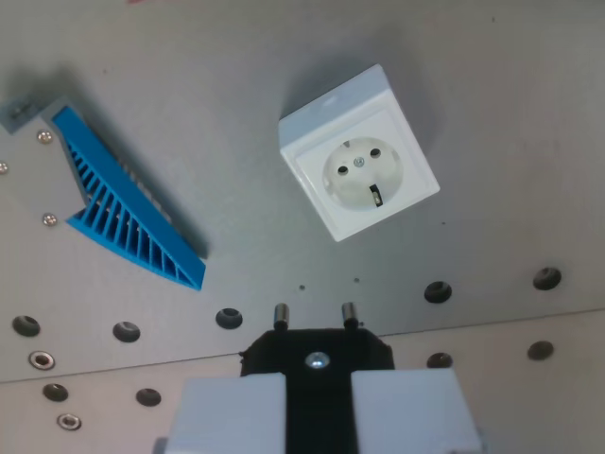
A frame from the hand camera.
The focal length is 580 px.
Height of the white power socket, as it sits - 4.8 cm
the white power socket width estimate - 5.8 cm
